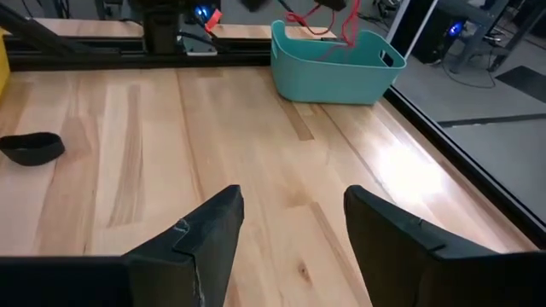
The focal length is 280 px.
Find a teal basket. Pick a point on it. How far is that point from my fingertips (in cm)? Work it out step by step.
Where the fingertips would meet: at (298, 198), depth ≈ 10.9 cm
Teal basket: at (339, 75), depth ≈ 40.6 cm
Ahead = object depth − fingertip depth = 40.6 − 10.9 = 29.7 cm
Right of the fingertips ≈ 9.0 cm
Down from the fingertips ≈ -12.9 cm
Total distance = √(ahead² + right² + down²) = √(29.7² + 9.0² + (-12.9)²) = 33.6 cm
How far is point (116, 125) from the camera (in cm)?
34.2
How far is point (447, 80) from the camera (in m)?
2.615
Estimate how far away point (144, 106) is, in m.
0.377
